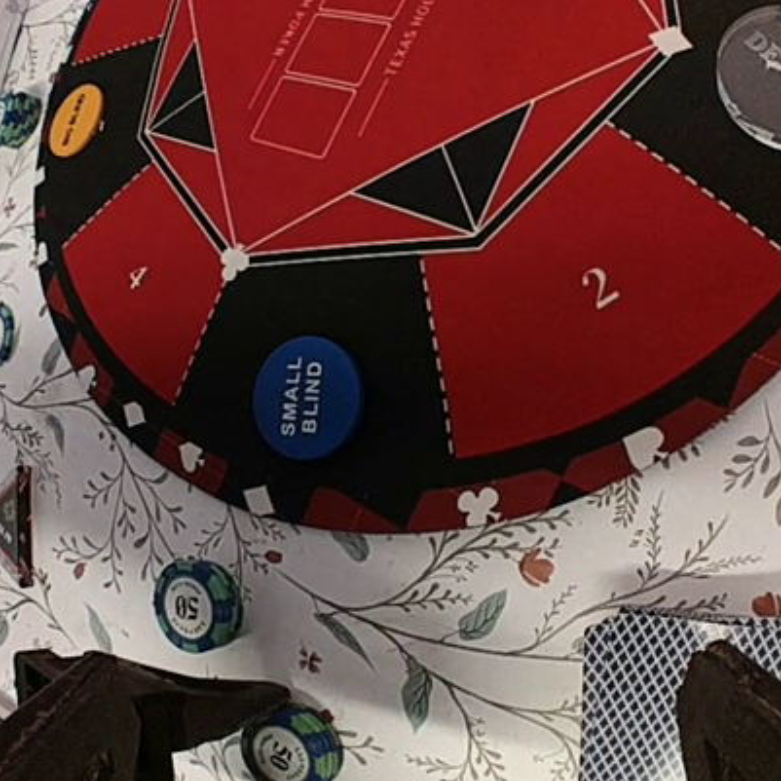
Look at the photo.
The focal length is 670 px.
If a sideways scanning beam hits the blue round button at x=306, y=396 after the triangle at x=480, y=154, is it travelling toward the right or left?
Left
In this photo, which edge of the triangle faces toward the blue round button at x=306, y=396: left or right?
Left
